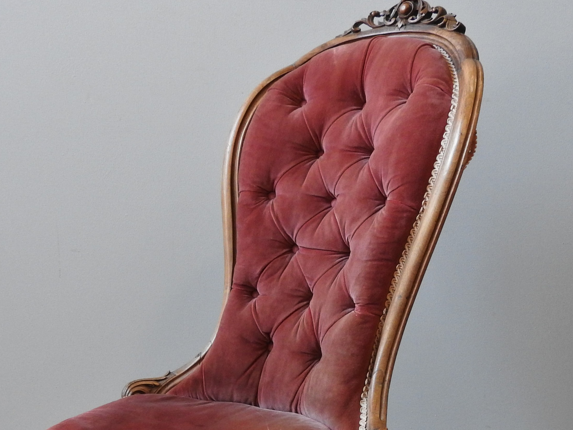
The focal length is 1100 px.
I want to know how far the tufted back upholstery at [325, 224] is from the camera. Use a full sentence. The z-distance from the camera to the tufted back upholstery at [325, 224] is 167.7 cm.
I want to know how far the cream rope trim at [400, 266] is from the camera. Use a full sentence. The z-distance from the camera to the cream rope trim at [400, 266] is 156.1 cm.
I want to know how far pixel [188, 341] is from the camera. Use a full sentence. The z-distance from the camera to pixel [188, 341] is 220.2 cm.
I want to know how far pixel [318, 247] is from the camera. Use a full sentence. The z-distance from the camera to pixel [318, 247] is 168.5 cm.
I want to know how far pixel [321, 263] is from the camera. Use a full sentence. The z-distance from the camera to pixel [321, 263] is 168.2 cm.
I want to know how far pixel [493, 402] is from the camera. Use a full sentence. The z-distance from the camera to pixel [493, 402] is 219.4 cm.
